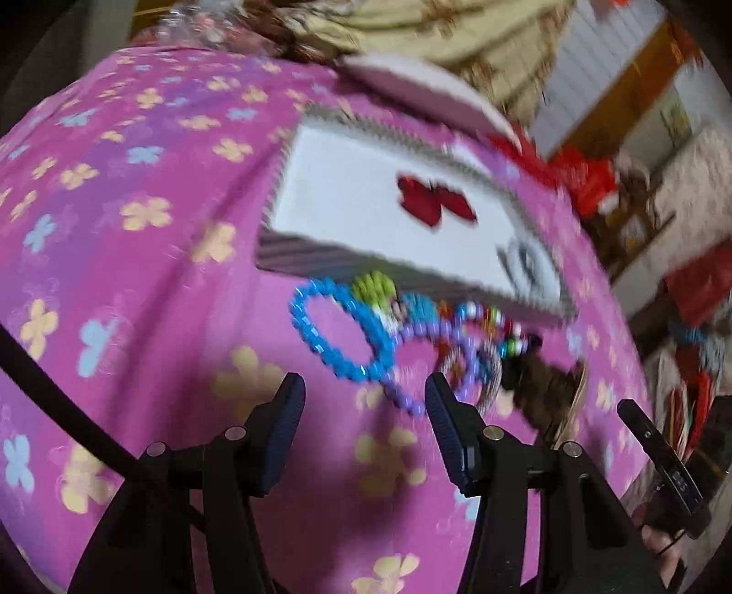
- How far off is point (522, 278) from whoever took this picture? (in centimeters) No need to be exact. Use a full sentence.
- Point (522, 278) sits 28 centimeters from the camera.
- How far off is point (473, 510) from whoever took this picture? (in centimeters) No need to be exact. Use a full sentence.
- Point (473, 510) sits 14 centimeters from the camera.
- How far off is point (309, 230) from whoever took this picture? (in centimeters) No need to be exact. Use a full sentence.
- Point (309, 230) sits 20 centimeters from the camera.
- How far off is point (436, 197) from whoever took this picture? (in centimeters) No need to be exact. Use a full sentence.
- Point (436, 197) sits 28 centimeters from the camera.
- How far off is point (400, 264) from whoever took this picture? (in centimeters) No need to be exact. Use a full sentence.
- Point (400, 264) sits 17 centimeters from the camera.
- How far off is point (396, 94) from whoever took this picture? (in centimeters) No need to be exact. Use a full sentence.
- Point (396, 94) sits 44 centimeters from the camera.
